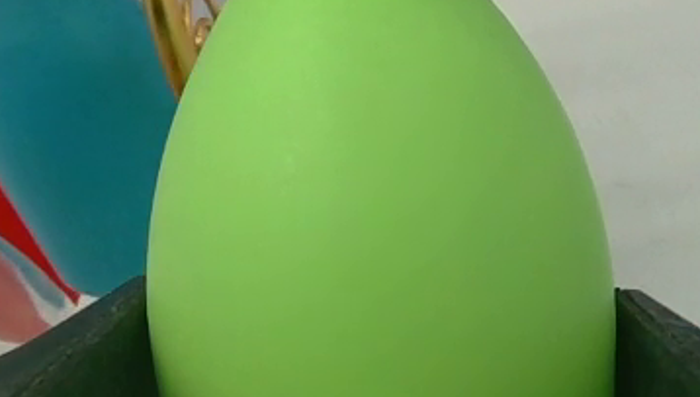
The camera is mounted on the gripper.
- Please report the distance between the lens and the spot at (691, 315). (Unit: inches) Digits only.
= 16.5
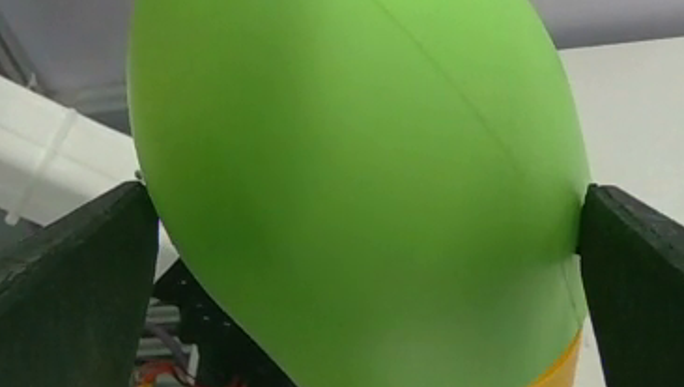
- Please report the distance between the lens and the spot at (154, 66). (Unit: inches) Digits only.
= 4.4
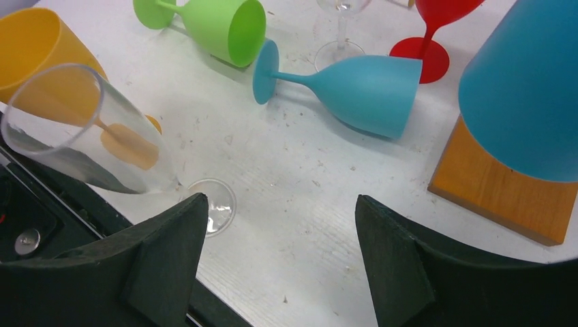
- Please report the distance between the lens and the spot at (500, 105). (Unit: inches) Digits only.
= 5.1
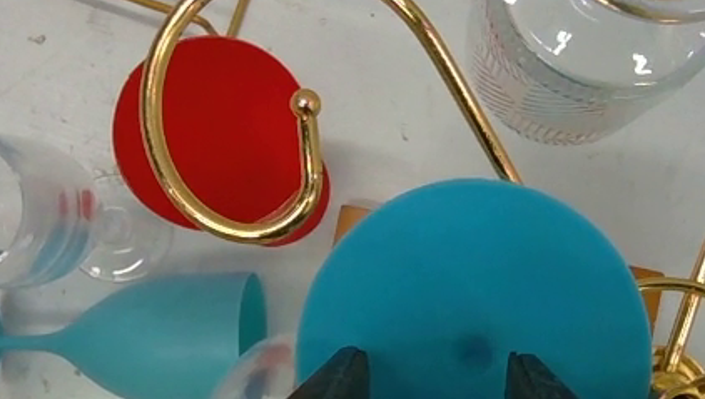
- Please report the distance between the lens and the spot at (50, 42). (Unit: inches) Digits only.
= 19.5
